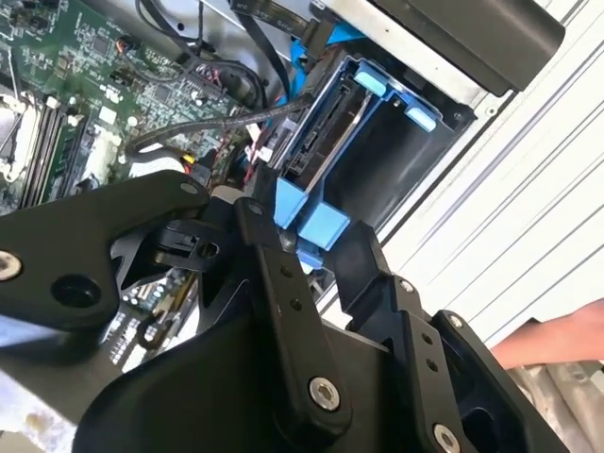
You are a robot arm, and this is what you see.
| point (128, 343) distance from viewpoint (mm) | 437 |
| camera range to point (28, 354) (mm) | 61 |
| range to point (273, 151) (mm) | 278 |
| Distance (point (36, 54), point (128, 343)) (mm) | 311 |
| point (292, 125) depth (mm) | 250 |
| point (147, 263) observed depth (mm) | 97 |
